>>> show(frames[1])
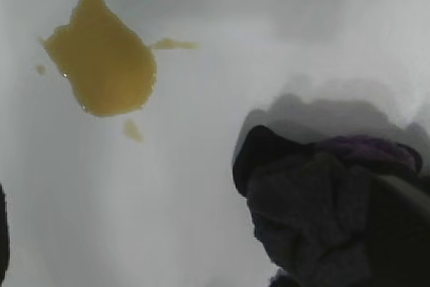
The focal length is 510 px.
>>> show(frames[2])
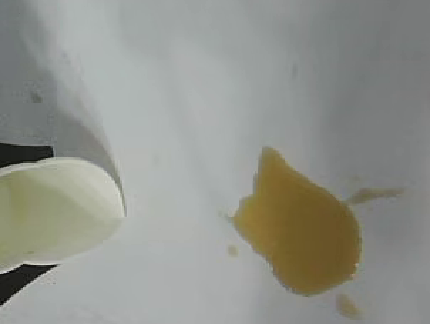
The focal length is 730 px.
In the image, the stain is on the right.
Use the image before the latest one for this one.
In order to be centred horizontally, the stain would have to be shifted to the right.
